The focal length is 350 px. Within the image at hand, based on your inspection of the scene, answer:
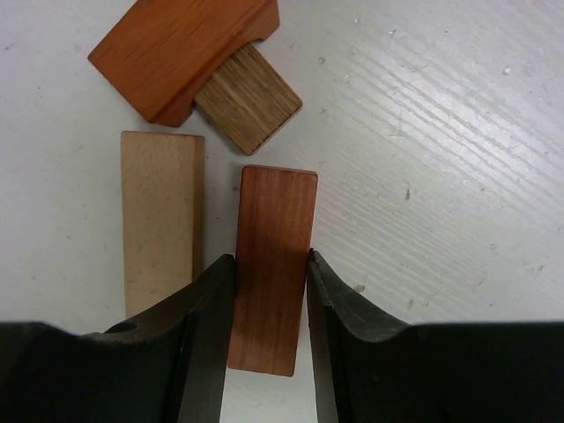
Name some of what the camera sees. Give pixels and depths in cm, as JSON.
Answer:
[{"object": "tan plank", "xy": [159, 211], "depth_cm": 13.9}, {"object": "grainy tan block", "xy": [248, 101], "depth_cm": 12.8}, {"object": "reddish plank", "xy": [275, 211], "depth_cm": 13.2}, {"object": "orange block", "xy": [181, 48], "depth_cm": 11.3}]

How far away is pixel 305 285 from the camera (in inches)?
5.68

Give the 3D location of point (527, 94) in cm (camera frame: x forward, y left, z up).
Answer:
(13.5, -9.6, 4.7)

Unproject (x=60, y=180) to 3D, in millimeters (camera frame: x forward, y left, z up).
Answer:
(150, 97, 15)

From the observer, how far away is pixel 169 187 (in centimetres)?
13.6

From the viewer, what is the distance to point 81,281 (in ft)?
0.52

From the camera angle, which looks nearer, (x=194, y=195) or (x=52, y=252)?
(x=194, y=195)

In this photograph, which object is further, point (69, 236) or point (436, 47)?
point (69, 236)

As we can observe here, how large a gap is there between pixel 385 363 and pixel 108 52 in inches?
4.80

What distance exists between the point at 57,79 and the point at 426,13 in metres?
0.15

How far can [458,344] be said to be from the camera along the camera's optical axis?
0.107ft

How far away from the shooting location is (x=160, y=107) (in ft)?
0.38

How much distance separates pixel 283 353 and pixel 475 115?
0.405ft

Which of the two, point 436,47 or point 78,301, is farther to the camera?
point 78,301

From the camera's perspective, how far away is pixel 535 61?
132 mm

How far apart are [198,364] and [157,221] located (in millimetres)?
72

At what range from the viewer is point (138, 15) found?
11.1 cm

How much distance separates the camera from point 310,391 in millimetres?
167
